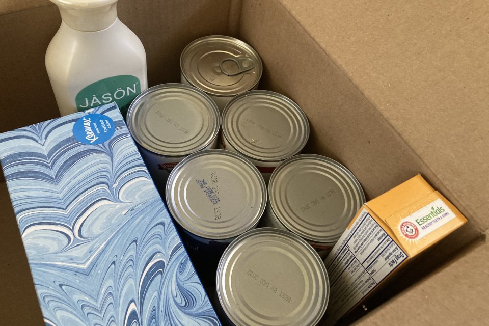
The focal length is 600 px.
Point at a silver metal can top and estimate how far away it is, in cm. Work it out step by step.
Position in the image: (314, 196)
Opposite edges: (271, 175), (353, 217)
Apparent size = √((353 − 271)² + (217 − 175)²) = 92 px
Actual size ≈ 7.2 cm
Depth = focal length × actual size ÷ apparent size = 600 × 7.2 ÷ 92 = 47.0 cm
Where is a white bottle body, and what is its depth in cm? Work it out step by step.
Position in the image: (95, 66)
Opposite edges: (48, 75), (145, 57)
Apparent size = √((145 − 48)² + (75 − 57)²) = 99 px
Actual size ≈ 7.3 cm
Depth = focal length × actual size ÷ apparent size = 600 × 7.3 ÷ 99 = 44.2 cm
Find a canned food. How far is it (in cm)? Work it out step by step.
Position in the image: (171, 126)
Opposite edges: (144, 161), (200, 90)
Apparent size = √((200 − 144)² + (161 − 90)²) = 90 px
Actual size ≈ 7.3 cm
Depth = focal length × actual size ÷ apparent size = 600 × 7.3 ÷ 90 = 48.7 cm
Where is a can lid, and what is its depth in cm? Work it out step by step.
Position in the image: (216, 194)
Opposite edges: (166, 188), (265, 200)
Apparent size = √((265 − 166)² + (200 − 188)²) = 100 px
Actual size ≈ 7.5 cm
Depth = focal length × actual size ÷ apparent size = 600 × 7.5 ÷ 100 = 45.0 cm
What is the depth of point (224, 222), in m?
0.44
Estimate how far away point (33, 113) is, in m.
0.53
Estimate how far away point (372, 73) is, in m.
0.44
